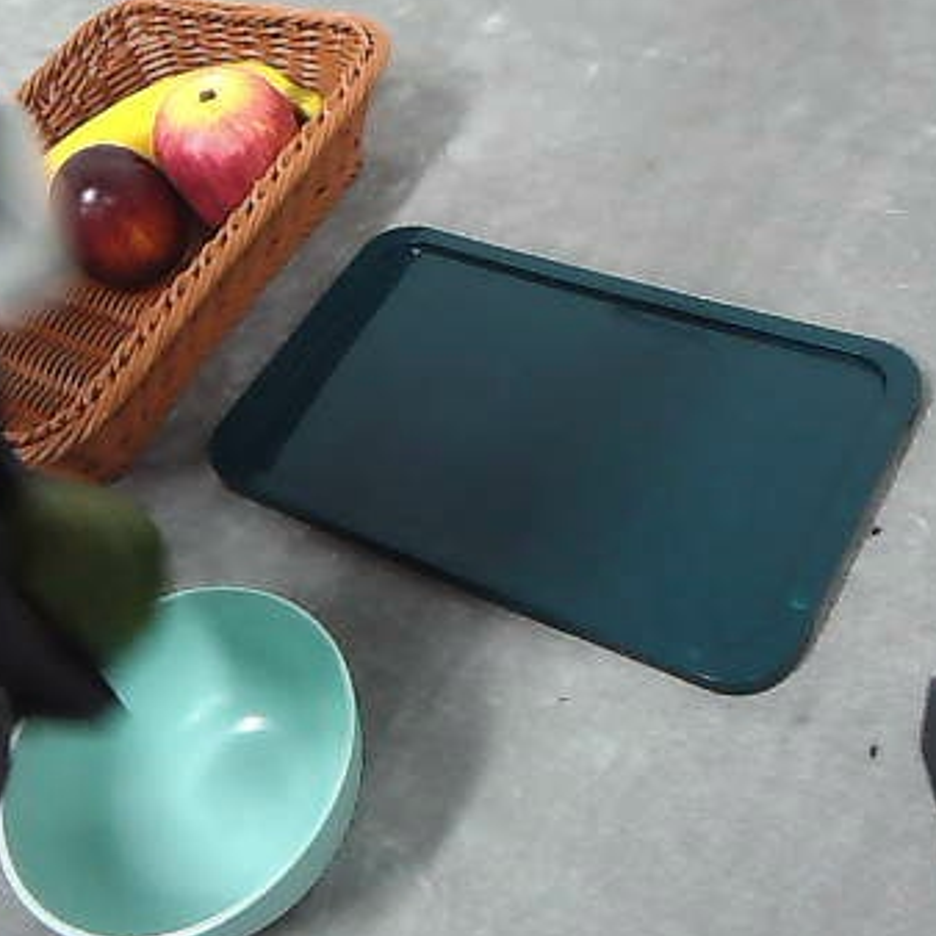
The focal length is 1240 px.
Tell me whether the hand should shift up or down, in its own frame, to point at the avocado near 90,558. Down.
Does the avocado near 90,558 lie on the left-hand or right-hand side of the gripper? Left.
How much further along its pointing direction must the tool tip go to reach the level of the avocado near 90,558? 20.3 centimetres.
